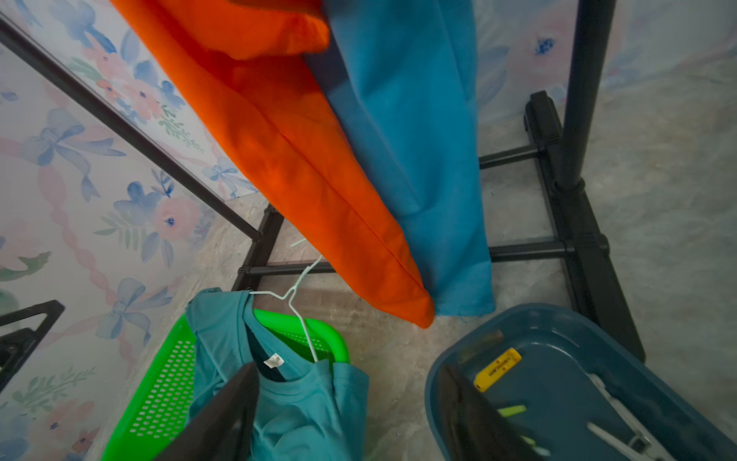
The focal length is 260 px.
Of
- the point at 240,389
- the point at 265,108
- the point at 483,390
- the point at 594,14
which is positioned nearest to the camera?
the point at 240,389

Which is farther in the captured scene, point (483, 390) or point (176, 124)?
point (176, 124)

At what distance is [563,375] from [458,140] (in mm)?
251

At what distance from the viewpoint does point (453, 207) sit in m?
0.237

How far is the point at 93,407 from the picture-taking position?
2.003 ft

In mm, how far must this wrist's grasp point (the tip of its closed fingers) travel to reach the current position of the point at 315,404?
204

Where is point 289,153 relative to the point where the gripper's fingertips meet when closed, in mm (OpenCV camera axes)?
(-39, -95, 63)

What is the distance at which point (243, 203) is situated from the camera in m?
0.823

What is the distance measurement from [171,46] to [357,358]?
1.216 feet

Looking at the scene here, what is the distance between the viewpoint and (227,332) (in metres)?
0.383

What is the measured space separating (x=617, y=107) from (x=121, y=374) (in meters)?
1.161

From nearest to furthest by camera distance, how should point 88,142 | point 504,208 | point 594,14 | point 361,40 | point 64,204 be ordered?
point 361,40 → point 594,14 → point 504,208 → point 64,204 → point 88,142

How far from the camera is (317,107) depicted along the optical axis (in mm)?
189

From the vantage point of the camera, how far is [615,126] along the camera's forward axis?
15.06 inches

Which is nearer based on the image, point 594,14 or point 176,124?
point 594,14

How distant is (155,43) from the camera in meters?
0.105

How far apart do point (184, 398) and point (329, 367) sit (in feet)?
1.130

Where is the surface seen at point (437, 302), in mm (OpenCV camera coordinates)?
(114, 89, 345)

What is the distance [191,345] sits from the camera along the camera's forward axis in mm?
469

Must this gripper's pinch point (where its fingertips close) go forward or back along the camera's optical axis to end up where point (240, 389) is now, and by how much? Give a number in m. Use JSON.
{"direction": "back", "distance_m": 0.017}

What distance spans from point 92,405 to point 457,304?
2.804 ft

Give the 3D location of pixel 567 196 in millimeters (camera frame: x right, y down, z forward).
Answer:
(268, -40, 320)

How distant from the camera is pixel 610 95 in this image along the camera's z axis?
16.29 inches

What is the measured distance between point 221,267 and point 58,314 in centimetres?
37.2

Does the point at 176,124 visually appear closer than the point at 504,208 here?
No

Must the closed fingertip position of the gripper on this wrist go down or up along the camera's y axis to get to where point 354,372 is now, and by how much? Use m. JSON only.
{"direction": "down", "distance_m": 0.087}

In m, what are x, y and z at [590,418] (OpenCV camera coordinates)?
(0.219, 0.160, 0.236)
